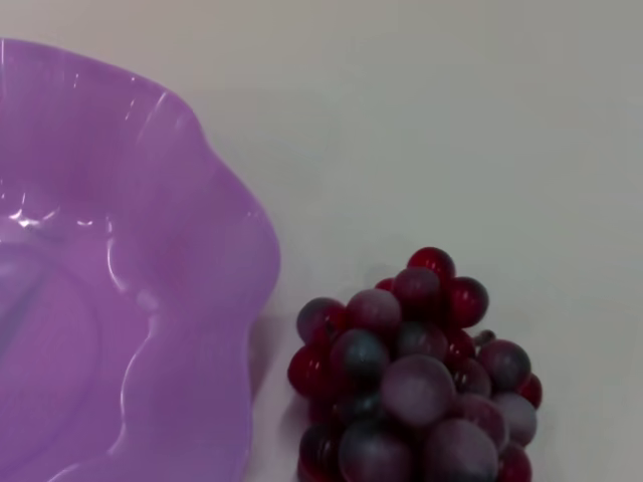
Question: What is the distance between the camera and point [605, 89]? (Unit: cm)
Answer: 34.4

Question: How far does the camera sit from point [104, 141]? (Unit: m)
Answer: 0.236

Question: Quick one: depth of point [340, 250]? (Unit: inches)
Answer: 10.5

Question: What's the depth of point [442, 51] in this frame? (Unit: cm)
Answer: 34.7

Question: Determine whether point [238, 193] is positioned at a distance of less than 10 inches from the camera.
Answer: yes

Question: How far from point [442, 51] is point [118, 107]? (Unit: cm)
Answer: 19.4

